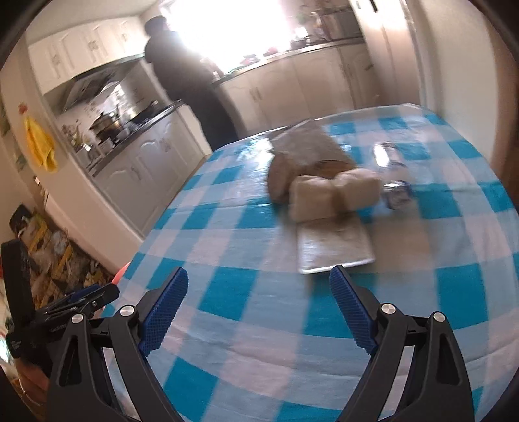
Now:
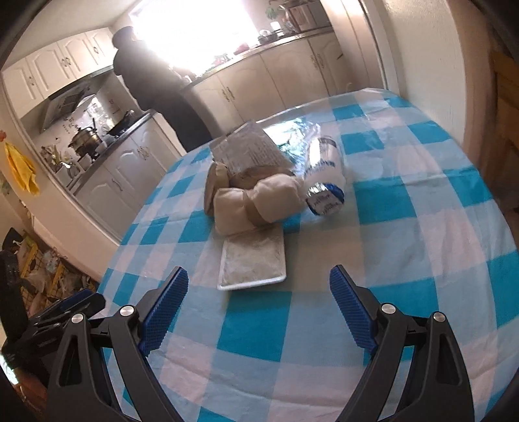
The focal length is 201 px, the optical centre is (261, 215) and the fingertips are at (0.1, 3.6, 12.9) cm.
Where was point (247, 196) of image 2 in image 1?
[332, 184]
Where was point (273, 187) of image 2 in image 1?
[361, 178]
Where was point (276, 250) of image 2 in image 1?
[358, 237]
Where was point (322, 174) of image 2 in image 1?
[396, 173]
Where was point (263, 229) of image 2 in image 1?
[341, 217]
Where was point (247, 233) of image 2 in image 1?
[325, 220]
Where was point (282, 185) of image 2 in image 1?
[370, 177]
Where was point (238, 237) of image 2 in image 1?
[315, 224]
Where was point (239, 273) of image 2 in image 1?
[326, 256]
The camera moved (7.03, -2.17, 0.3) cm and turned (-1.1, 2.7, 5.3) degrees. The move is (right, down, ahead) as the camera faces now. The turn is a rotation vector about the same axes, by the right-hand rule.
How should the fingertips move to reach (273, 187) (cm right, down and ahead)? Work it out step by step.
Match in image 1: (361, 178)
Lens distortion: too large to triangulate
Depth: about 16.7 cm
Right of the camera = (x - centre x) * depth / focal length = (273 - 261) * 16.7 / 201 = 1.0 cm
Down from the camera = (y - centre y) * depth / focal length = (187 - 215) * 16.7 / 201 = -2.3 cm
Offset = (right, down, depth) - fingertips = (1.0, -2.3, 16.7) - (0.1, 3.6, 12.9) = (0.9, -5.9, 3.8) cm
Would the fingertips close on that exact spot? no
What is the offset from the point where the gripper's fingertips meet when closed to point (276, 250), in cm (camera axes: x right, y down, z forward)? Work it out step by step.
Match in image 1: (358, 237)
Lens distortion: too large to triangulate
Depth: about 16.6 cm
Right of the camera = (x - centre x) * depth / focal length = (276 - 261) * 16.6 / 201 = 1.2 cm
Down from the camera = (y - centre y) * depth / focal length = (250 - 215) * 16.6 / 201 = 2.9 cm
Offset = (right, down, depth) - fingertips = (1.2, 2.9, 16.6) - (0.1, 3.6, 12.9) = (1.1, -0.7, 3.7) cm
Would the fingertips close on that exact spot? no
